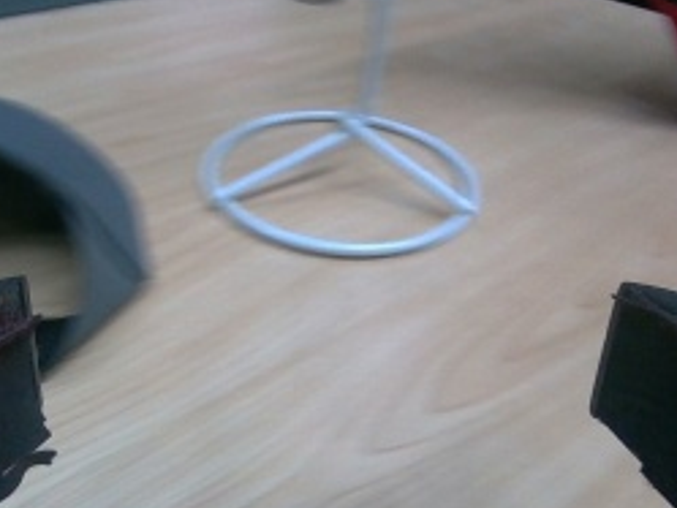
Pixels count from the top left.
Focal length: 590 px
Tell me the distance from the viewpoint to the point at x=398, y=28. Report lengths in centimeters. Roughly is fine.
It's roughly 51 cm from the lens.
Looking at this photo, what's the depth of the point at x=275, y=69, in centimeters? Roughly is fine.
Roughly 42 cm.
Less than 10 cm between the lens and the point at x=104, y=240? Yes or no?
No.
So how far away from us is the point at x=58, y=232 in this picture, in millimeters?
Depth: 252 mm.
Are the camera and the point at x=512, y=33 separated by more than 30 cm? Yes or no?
Yes.
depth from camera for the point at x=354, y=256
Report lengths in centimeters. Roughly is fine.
26 cm.
